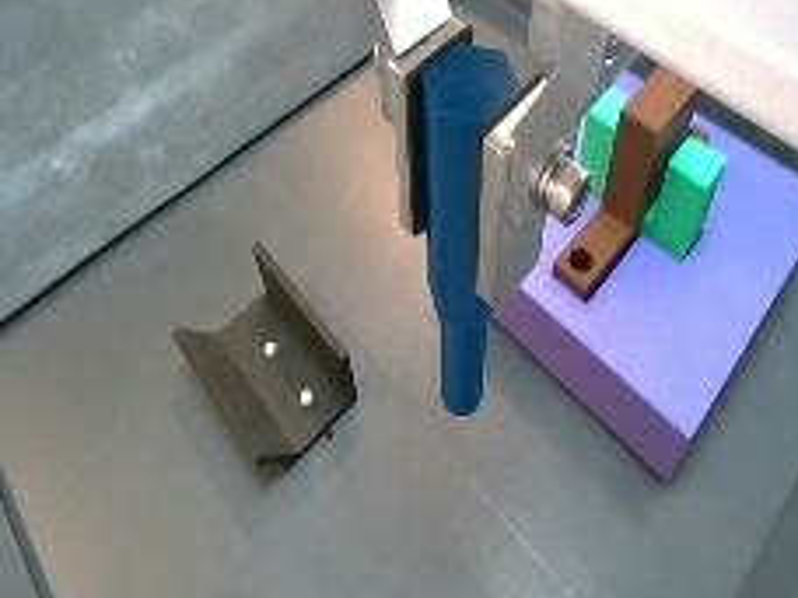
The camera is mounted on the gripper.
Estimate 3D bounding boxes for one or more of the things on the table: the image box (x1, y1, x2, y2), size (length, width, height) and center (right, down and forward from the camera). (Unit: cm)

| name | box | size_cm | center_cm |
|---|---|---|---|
| black angled bracket | [175, 245, 357, 465] | [12.0, 8.5, 4.5] | [-10.4, 4.9, 43.5] |

